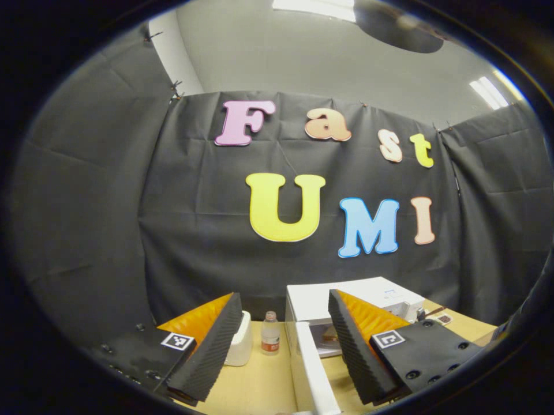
| depth to the point at (365, 163) (centimeters) | 86 |
| the small bottle at (270, 333) or the point at (348, 287) farther away | point at (348, 287) |
| estimated depth of the point at (388, 177) (centimeters) | 86 |
| closer: the point at (416, 305) or the point at (210, 206) | point at (416, 305) |
| viewer distance to the point at (272, 130) (centimeters) | 85 |
| the point at (221, 98) camera range (centimeters) | 86 |
| straight-line distance the small bottle at (270, 333) to the point at (365, 163) (centimeters) | 96 |
